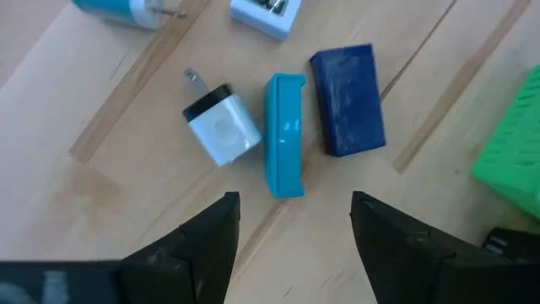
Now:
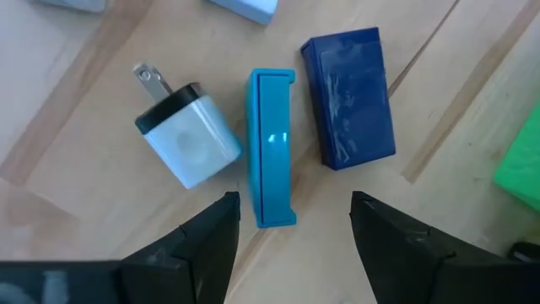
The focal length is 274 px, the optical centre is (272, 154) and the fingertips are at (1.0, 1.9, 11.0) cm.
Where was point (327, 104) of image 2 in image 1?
[330, 104]
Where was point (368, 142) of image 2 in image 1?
[363, 135]
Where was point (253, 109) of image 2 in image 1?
[273, 105]
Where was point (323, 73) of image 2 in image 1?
[327, 79]
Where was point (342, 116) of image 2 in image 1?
[342, 113]
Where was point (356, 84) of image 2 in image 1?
[353, 89]
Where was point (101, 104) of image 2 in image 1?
[153, 99]
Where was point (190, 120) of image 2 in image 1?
[222, 112]
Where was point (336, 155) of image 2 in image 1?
[337, 146]
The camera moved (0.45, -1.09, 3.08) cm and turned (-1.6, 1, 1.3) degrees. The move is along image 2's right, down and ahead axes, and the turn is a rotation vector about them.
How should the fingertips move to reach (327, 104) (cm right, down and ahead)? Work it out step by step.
Same point in image 1: (330, 104)
Lens distortion: small
Corrected for the turn = (330, 104) rotated by (1.6, -1, -1.3) degrees = (324, 95)
Parallax in y = 95 - 104 = -9 px, too small to triangulate
Estimated depth ~ 12.3 cm
Right of the camera = (x - centre x) * depth / focal length = (327 - 272) * 12.3 / 274 = 2.5 cm
Down from the camera = (y - centre y) * depth / focal length = (104 - 154) * 12.3 / 274 = -2.2 cm
Offset = (right, down, depth) - fingertips = (2.5, -2.2, 12.3) - (1.0, 1.9, 11.0) = (1.5, -4.1, 1.3) cm
Would the fingertips close on that exact spot? no
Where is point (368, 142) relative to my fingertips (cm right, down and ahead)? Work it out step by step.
Same point in image 1: (363, 135)
Lens distortion: small
Corrected for the turn = (363, 135) rotated by (1.6, -1, -1.3) degrees = (357, 125)
Parallax in y = 125 - 142 = -17 px
Pixels from centre = 125 - 154 = -29 px
Depth = (focal length * move down - pixels from centre * move ahead) / parallax = (274 * (-1.09) - (-29) * 3.08) / (-17) = (-298.66 - (-89.32)) / (-17) = -209.34 / (-17) = 12.3 cm
Right of the camera = (x - centre x) * depth / focal length = (368 - 272) * 12.3 / 274 = 4.3 cm
Down from the camera = (y - centre y) * depth / focal length = (142 - 154) * 12.3 / 274 = -0.5 cm
Offset = (right, down, depth) - fingertips = (4.3, -0.5, 12.3) - (1.0, 1.9, 11.0) = (3.3, -2.4, 1.3) cm
Would the fingertips close on that exact spot? no
